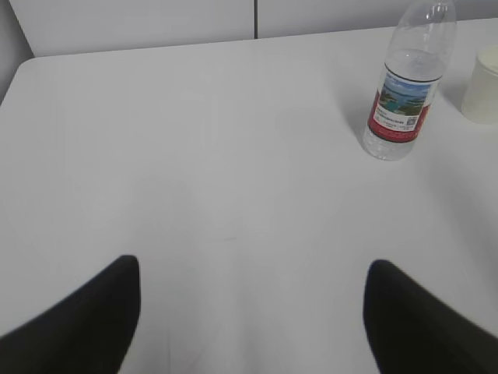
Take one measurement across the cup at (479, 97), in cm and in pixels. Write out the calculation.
True span ~ 9.3 cm
Edges: (479, 53), (479, 123)
Span in pixels = 123 - 53 = 70 px
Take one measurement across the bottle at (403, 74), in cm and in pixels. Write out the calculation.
True span ~ 5.6 cm
Edges: (384, 68), (436, 86)
Span in pixels = sqrt((436 - 384)**2 + (86 - 68)**2) = 55 px
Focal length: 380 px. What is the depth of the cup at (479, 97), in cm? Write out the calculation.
Depth = focal length * true span / span in pixels = 380 * 9.3 / 70 = 50.5 cm
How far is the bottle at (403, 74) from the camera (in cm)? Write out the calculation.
Depth = focal length * true span / span in pixels = 380 * 5.6 / 55 = 38.7 cm
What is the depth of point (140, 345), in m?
0.097
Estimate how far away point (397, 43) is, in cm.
39.7
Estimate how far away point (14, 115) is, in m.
0.572
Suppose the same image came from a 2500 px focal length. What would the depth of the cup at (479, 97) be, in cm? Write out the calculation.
Depth = focal length * true span / span in pixels = 2500 * 9.3 / 70 = 332.1 cm
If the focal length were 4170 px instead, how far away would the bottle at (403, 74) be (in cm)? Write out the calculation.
Depth = focal length * true span / span in pixels = 4170 * 5.6 / 55 = 424.6 cm
